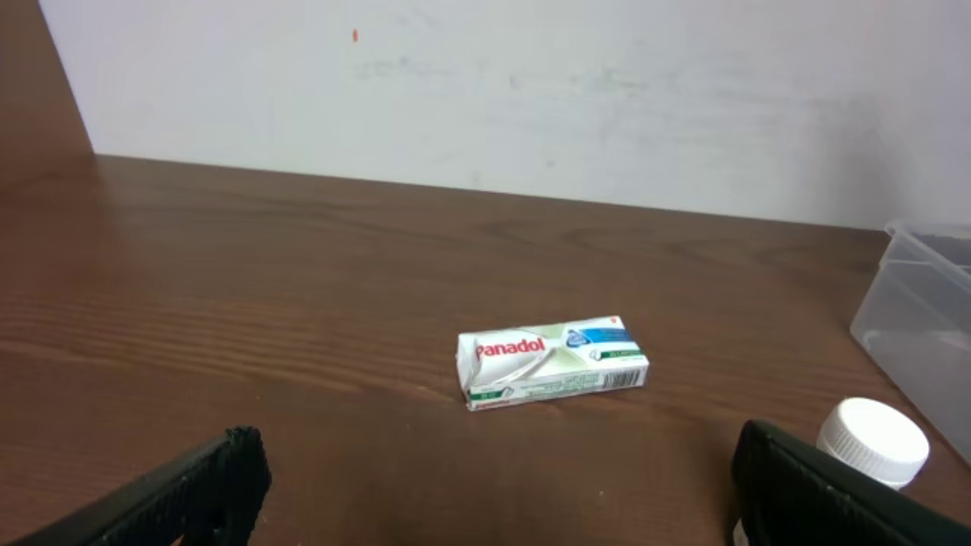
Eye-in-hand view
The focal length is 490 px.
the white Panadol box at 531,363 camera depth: 317 millimeters
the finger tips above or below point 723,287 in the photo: below
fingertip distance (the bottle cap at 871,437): 162 millimeters
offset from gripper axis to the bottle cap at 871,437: right 138 millimeters, then down 58 millimeters
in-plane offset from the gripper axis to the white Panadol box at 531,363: right 27 millimeters, then down 119 millimeters
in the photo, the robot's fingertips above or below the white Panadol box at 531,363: below
